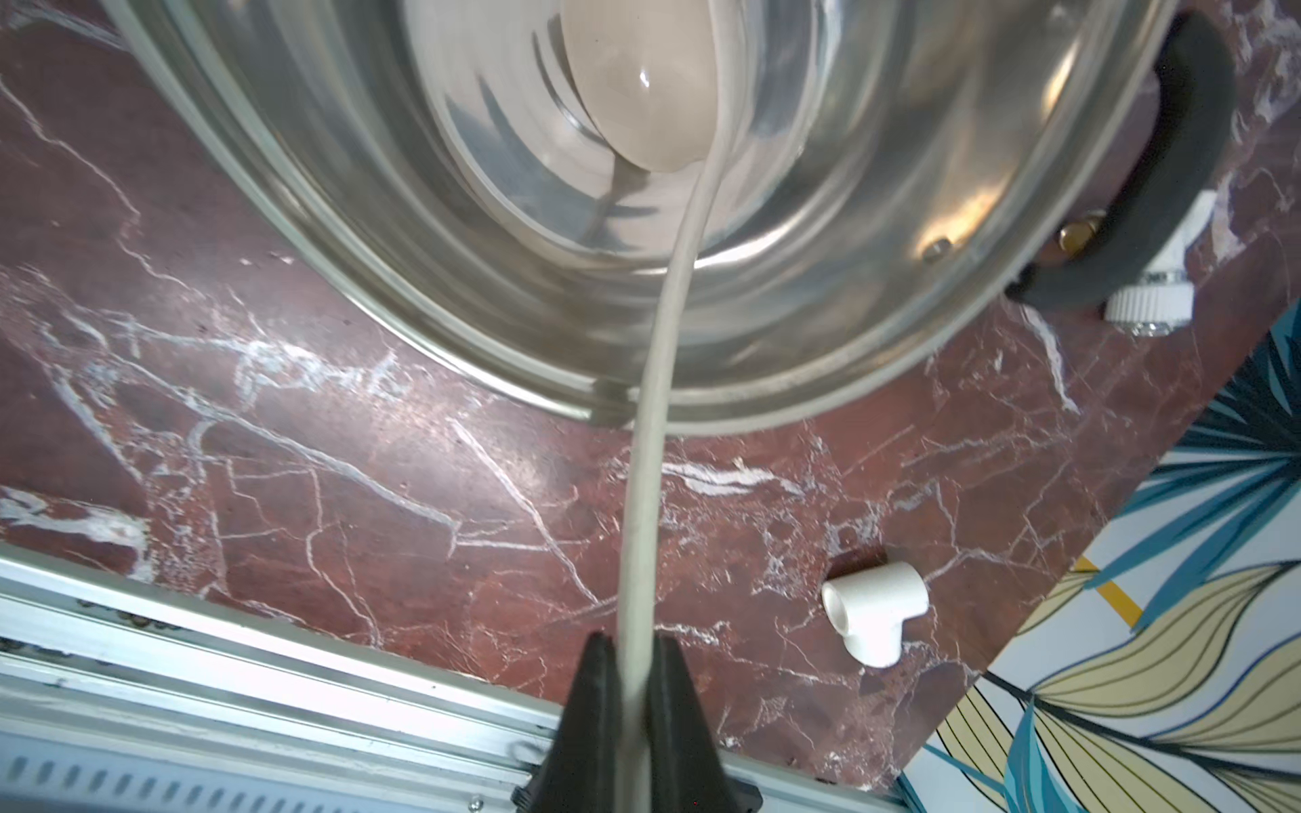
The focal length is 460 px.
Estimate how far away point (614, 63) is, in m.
0.185
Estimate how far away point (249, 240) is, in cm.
19.2
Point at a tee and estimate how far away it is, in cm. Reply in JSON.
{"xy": [877, 616], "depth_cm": 31.2}
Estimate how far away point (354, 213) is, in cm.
11.4
